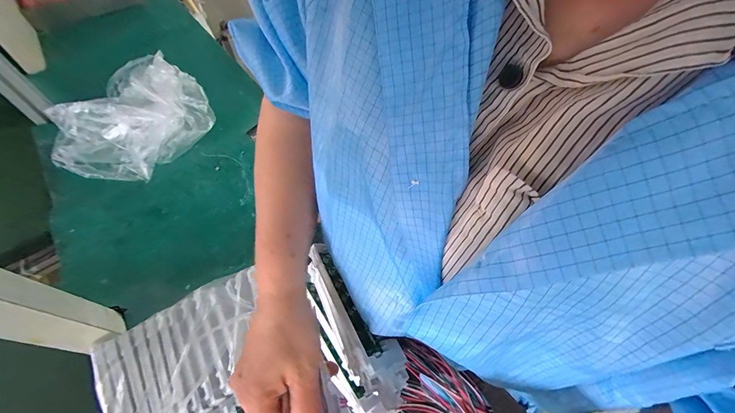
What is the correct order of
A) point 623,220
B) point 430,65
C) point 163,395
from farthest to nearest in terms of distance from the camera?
point 163,395, point 430,65, point 623,220

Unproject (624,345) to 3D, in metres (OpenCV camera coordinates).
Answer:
(0.124, 0.067, 0.151)

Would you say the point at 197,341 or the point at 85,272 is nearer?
the point at 197,341

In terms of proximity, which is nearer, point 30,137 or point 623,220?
point 623,220

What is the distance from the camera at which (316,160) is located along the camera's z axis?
254mm

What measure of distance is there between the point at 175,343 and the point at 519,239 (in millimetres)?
429

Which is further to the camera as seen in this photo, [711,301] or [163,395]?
[163,395]

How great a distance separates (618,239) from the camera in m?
0.106

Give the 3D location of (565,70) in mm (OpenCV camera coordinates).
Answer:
(83, -57, 131)

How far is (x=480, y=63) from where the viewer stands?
136 mm

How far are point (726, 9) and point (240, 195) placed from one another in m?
0.579

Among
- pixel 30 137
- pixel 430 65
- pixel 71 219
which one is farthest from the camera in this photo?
pixel 30 137

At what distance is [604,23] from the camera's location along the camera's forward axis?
12.4cm

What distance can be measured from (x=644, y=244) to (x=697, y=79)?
54 millimetres

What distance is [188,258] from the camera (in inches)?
19.75

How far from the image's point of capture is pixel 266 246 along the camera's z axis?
0.264 m

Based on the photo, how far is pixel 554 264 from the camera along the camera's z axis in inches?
4.51

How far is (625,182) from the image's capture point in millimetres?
104

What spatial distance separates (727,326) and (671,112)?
0.088m

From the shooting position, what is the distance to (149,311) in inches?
17.14

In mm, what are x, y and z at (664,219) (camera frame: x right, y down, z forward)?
(96, 4, 101)

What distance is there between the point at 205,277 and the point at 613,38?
524mm
